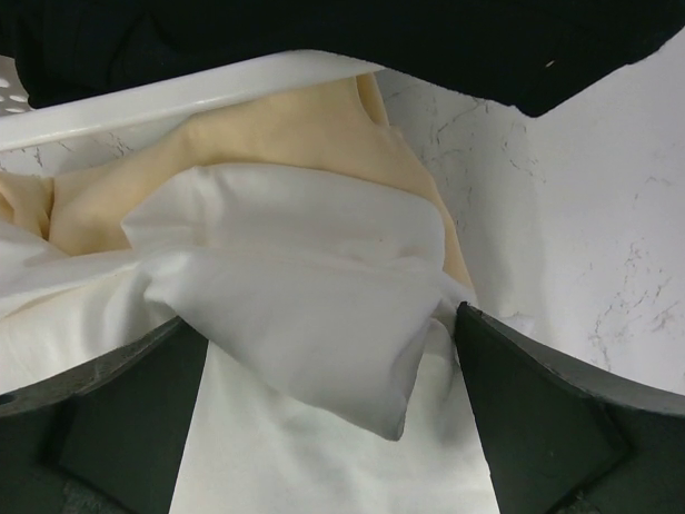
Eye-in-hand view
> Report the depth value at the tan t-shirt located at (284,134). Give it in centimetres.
14.7 cm
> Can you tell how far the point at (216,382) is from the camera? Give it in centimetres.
15.1 cm
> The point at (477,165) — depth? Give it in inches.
7.7 in
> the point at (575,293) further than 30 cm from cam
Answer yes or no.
no
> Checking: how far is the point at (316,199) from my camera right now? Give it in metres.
0.142 m
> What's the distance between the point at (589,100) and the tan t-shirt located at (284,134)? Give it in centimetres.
13.2 cm
